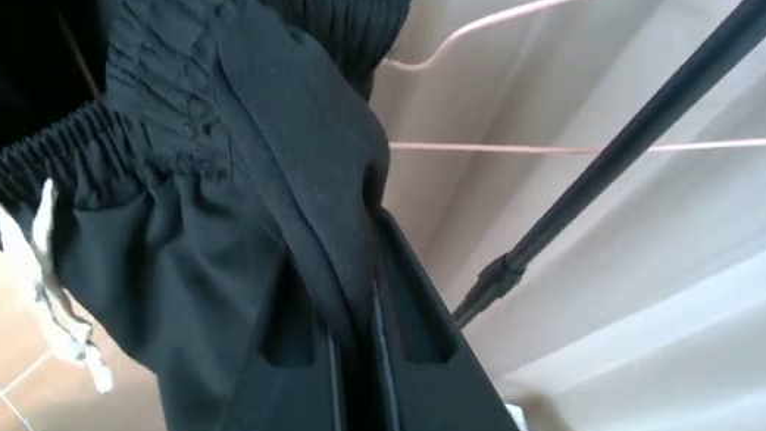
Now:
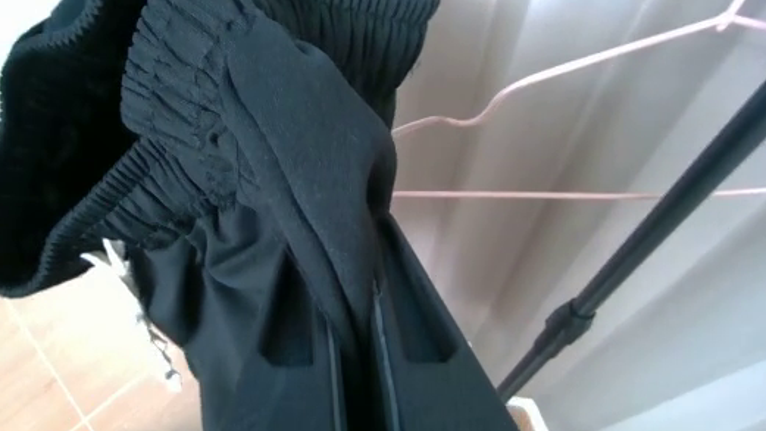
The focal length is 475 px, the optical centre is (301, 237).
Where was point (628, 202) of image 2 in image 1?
[554, 156]
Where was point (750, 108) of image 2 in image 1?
[698, 60]
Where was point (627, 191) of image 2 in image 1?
[553, 145]
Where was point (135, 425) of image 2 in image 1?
[59, 394]
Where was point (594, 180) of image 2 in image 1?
[522, 133]
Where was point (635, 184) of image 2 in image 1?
[561, 138]
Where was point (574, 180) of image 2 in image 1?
[502, 133]
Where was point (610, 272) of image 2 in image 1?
[546, 227]
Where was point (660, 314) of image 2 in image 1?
[574, 262]
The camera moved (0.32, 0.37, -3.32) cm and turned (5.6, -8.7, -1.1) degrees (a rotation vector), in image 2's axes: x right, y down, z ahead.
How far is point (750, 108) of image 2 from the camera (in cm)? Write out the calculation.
Match in image 1: (698, 60)
Lens distortion: too large to triangulate
Depth by eye ≈ 25.4 cm
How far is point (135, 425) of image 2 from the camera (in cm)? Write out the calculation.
Match in image 1: (59, 394)
Lens distortion: small
With the camera's turn undone = (59, 394) rotated by (-5.6, 8.7, 1.1) degrees = (134, 432)
Parallax in y = 432 - 425 = 7 px, too small to triangulate
Depth by eye ≈ 123.5 cm
